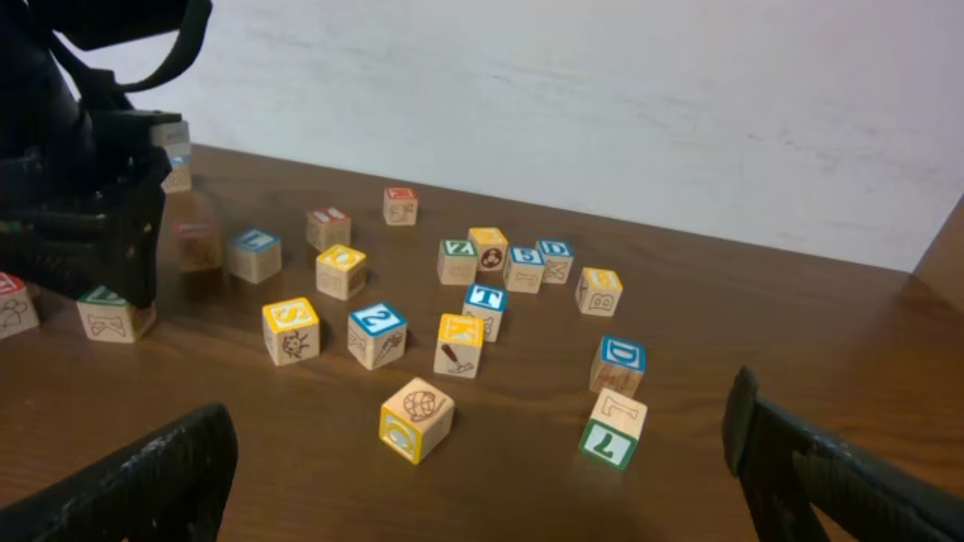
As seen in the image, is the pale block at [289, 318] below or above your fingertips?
Above.

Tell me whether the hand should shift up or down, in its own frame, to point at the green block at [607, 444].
Down.

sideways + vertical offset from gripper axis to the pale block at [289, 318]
12.3 cm to the left, 9.0 cm down.

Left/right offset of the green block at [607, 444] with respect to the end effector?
7.8 cm to the right.

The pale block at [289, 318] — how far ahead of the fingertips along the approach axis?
20.3 cm.

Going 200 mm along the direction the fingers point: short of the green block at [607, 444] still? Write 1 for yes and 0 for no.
0

